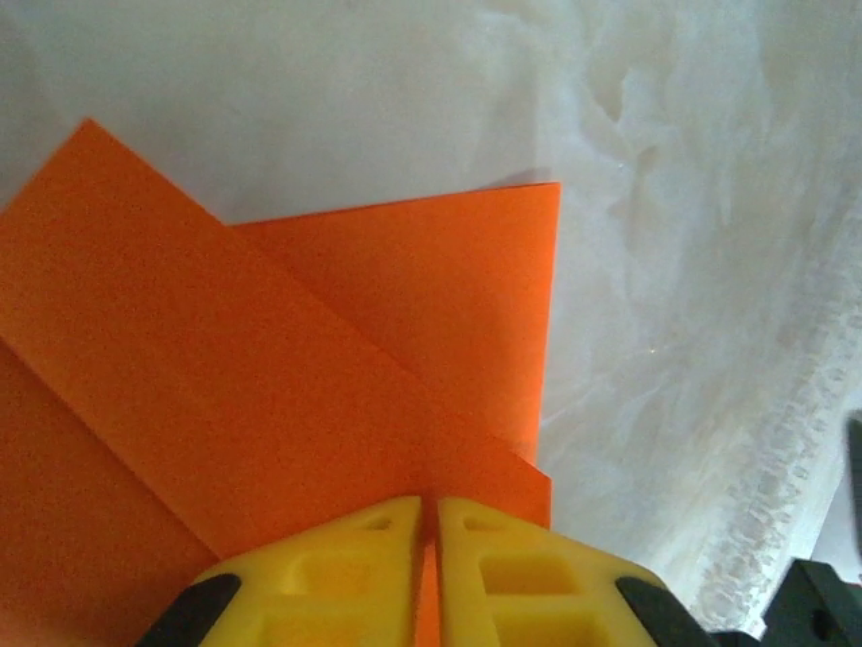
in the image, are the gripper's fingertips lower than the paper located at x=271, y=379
yes
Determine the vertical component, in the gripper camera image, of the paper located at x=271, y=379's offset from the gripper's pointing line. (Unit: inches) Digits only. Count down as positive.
-1.4
